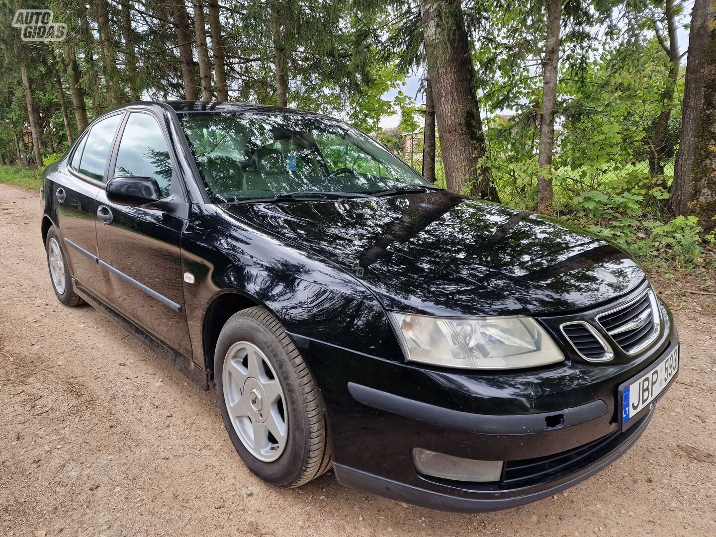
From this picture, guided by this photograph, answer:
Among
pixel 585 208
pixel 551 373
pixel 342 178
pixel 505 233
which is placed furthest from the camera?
pixel 585 208

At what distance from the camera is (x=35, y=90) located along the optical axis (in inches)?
841

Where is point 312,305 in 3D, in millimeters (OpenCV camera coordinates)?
(-166, 134, 1711)

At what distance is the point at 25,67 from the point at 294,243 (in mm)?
21139

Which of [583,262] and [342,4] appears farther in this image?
[342,4]

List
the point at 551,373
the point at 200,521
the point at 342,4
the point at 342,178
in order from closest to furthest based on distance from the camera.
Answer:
the point at 551,373, the point at 200,521, the point at 342,178, the point at 342,4

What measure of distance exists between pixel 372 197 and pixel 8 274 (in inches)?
181

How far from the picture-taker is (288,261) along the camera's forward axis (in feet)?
5.95

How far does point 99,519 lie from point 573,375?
185 cm

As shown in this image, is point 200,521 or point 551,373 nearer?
point 551,373

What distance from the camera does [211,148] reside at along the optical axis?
251 centimetres

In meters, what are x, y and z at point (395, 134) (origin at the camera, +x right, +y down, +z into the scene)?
(0.85, -3.04, 10.63)

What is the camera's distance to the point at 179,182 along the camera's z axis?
2350 millimetres

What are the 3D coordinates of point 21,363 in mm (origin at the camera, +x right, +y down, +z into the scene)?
(-2218, 624, 3082)

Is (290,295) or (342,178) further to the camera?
(342,178)

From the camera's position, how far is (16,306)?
13.5 ft

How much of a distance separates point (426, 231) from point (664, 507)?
59.0 inches

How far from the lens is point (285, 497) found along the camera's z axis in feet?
6.46

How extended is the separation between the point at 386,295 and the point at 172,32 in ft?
38.6

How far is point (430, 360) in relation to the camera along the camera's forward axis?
150 cm

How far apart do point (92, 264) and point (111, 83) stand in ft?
29.7

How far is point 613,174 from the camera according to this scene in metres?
5.98

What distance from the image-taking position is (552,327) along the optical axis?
1583 mm
